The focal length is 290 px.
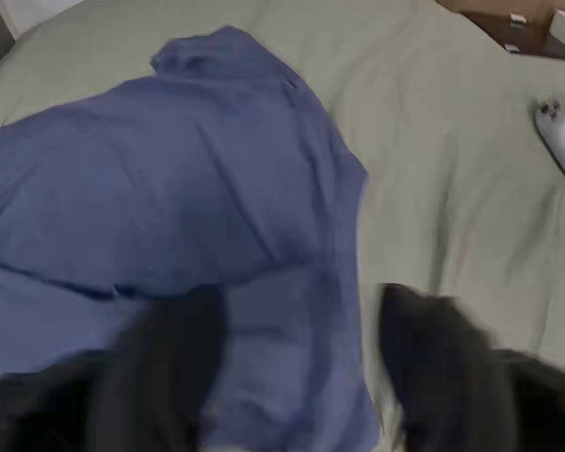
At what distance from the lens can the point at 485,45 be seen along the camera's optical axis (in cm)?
32.8

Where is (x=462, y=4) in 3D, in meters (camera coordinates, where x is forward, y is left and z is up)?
(0.377, -0.365, 0.427)

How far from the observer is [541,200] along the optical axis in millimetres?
213

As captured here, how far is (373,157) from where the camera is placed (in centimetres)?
25.4

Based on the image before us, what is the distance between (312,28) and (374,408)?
468 millimetres

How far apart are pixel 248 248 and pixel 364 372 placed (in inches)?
4.86

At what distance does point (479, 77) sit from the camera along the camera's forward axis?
0.29 metres

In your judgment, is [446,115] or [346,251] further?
[446,115]

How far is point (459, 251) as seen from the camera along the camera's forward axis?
20.7 cm

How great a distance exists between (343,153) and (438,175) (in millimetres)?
94

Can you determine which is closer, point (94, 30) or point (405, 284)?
point (405, 284)

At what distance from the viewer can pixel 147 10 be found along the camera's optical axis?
48.0 centimetres

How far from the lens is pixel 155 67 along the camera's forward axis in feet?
1.14

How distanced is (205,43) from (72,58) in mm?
358

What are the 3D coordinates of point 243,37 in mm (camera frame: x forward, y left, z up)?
(353, 61, 269)

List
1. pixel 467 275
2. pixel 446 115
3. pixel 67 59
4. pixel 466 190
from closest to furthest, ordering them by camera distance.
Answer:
1. pixel 467 275
2. pixel 466 190
3. pixel 446 115
4. pixel 67 59

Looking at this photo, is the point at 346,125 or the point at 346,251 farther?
the point at 346,125

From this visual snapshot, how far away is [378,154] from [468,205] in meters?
0.10

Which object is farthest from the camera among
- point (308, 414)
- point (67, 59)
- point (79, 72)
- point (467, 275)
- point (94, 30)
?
point (94, 30)

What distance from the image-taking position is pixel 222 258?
21.9 cm

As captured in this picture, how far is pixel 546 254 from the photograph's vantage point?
191 millimetres

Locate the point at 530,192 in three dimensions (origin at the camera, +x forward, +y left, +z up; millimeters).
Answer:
(219, -249, 21)

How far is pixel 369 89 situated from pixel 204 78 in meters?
0.20
